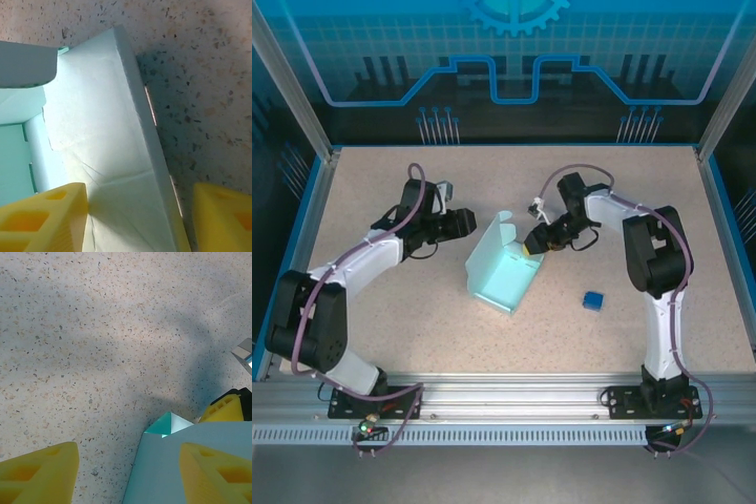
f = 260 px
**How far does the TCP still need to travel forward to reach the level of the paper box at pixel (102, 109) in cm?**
around 1.9 centimeters

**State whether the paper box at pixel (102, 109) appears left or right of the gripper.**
left

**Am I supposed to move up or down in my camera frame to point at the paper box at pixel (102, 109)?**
up

